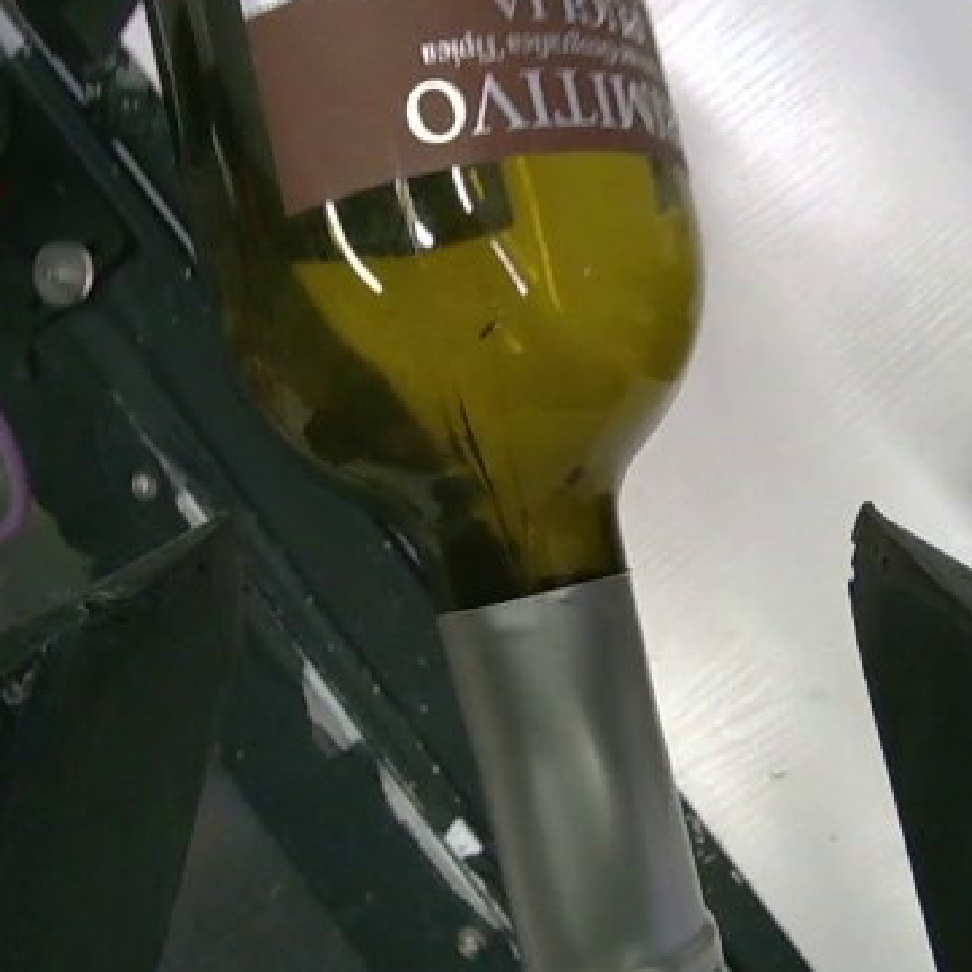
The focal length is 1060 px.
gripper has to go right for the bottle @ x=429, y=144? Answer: Nope.
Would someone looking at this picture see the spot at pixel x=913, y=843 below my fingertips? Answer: Yep.
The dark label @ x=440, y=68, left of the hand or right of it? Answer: left
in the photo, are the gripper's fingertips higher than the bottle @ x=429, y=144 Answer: Nope.
